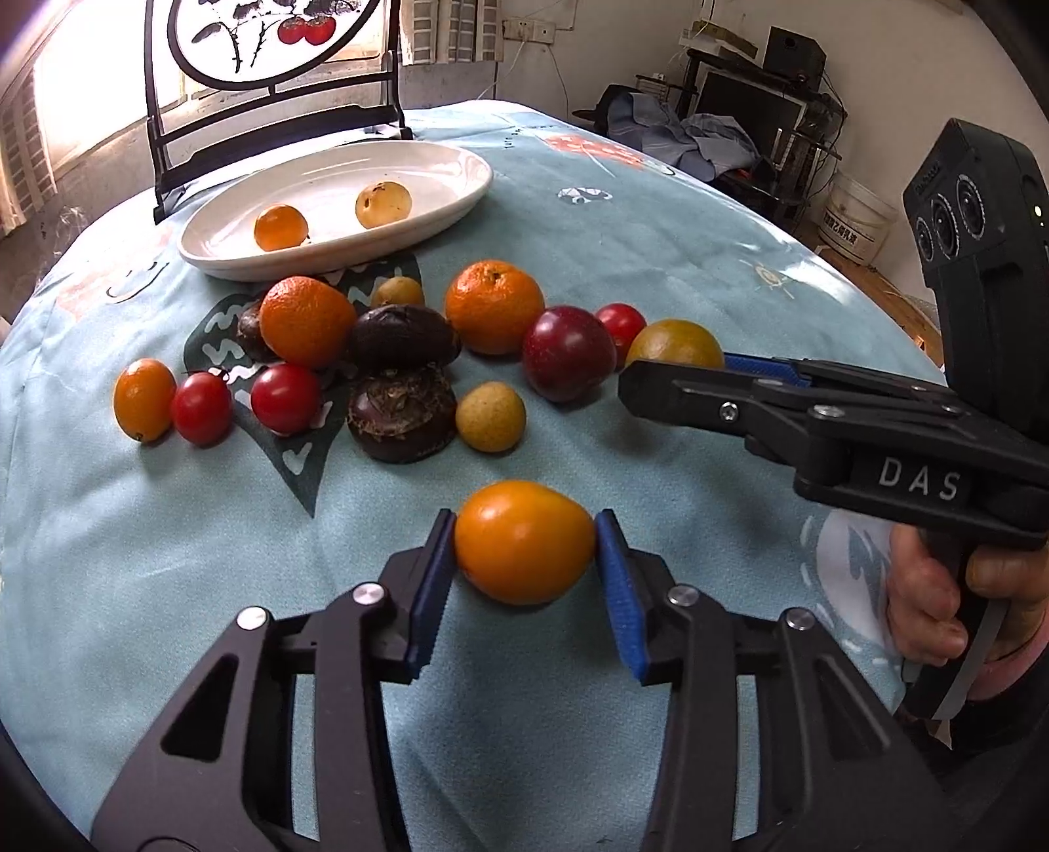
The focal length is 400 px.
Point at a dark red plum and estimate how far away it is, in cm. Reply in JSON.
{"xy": [568, 361], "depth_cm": 15.4}
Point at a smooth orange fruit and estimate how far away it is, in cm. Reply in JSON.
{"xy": [524, 550], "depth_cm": 10.0}
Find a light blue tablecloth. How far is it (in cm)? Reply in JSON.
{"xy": [655, 249], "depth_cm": 26.3}
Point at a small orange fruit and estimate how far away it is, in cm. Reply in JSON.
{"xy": [281, 226], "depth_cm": 19.9}
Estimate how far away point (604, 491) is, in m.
0.146
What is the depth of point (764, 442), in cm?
8.3
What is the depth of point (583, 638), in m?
0.110
